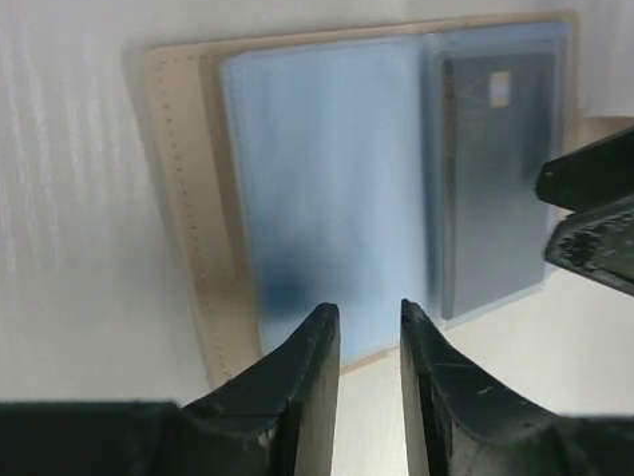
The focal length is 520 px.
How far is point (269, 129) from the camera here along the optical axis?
13.9 cm

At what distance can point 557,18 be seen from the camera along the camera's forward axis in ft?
0.60

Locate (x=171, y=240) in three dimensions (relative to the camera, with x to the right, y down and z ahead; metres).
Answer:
(-0.037, 0.001, 0.136)

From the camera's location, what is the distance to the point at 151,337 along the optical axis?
0.14 meters

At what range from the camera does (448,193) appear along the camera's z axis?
170 mm

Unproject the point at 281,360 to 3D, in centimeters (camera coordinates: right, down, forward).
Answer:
(-0.7, 2.3, 10.0)

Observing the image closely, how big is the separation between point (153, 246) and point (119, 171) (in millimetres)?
20

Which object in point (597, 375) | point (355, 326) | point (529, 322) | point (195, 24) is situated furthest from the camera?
point (597, 375)

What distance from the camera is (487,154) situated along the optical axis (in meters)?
0.17

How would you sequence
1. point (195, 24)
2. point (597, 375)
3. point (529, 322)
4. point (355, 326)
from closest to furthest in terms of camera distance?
point (195, 24)
point (355, 326)
point (529, 322)
point (597, 375)

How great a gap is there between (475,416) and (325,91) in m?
0.10

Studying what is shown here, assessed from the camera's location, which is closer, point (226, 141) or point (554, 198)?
point (226, 141)

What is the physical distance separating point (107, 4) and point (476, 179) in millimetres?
119

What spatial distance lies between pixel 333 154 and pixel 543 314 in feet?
0.45

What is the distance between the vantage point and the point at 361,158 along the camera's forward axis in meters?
0.15

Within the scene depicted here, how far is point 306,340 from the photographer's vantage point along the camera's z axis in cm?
11.1

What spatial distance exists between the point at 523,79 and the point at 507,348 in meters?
0.11

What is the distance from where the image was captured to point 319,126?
143 millimetres

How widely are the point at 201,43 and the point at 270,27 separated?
19 mm

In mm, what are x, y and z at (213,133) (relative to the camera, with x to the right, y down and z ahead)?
(-26, -26, 134)

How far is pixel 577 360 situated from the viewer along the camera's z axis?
0.25 meters

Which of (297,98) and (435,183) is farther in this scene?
(435,183)

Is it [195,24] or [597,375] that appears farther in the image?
[597,375]
